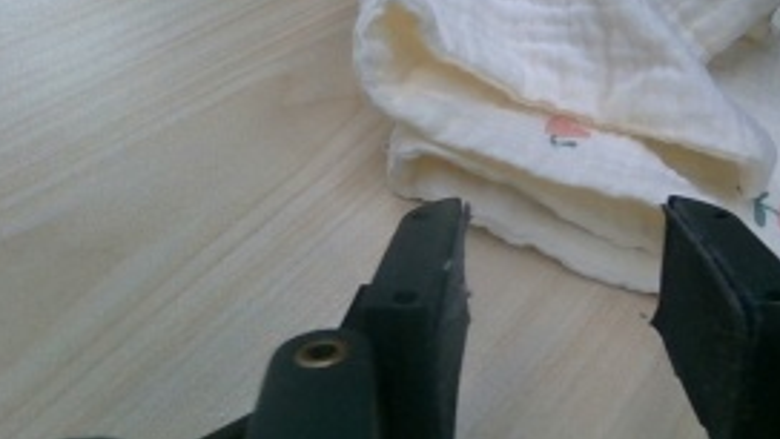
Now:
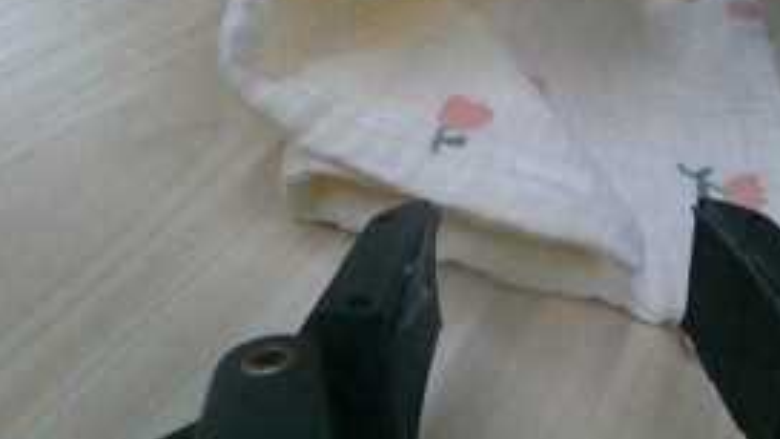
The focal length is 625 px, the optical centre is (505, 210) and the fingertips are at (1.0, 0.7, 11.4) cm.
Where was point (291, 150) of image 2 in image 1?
[401, 132]
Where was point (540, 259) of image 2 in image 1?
[608, 252]
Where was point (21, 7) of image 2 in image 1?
out of view
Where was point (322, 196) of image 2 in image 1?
[420, 176]
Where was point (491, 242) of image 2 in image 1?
[566, 232]
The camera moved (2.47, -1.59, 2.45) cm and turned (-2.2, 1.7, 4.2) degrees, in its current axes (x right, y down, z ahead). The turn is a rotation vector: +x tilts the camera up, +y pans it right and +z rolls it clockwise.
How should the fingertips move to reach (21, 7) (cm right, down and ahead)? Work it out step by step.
In image 1: out of view, so can't triangulate
Depth by eye ≈ 18.2 cm
Right of the camera ≈ -14.3 cm
Down from the camera ≈ -6.0 cm
From the fingertips = (right, down, depth) − fingertips = (-14.3, -6.0, 18.2) − (1.0, 0.7, 11.4) = (-15.3, -6.7, 6.8) cm
Would closing now pinch that exact spot? no
